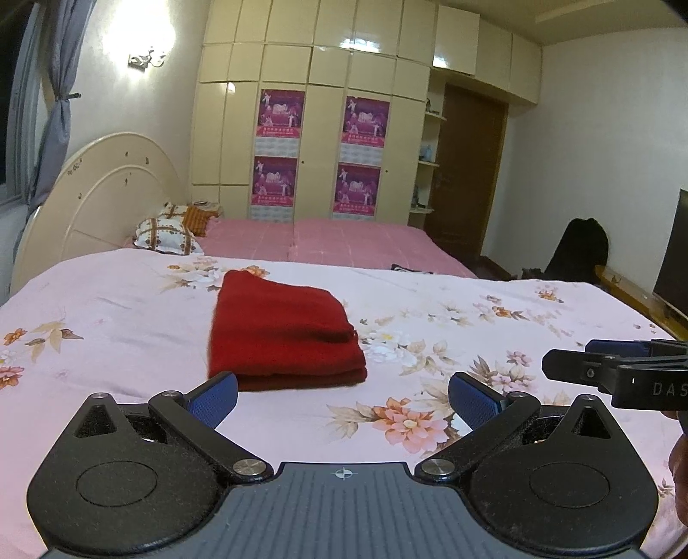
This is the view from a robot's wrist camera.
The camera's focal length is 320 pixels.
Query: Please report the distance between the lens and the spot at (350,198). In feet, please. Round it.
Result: 10
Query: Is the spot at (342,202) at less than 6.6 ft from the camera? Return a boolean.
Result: false
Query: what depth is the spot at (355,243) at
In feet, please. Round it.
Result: 6
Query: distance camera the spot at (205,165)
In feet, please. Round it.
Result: 8
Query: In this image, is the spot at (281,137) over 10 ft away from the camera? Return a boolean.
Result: false
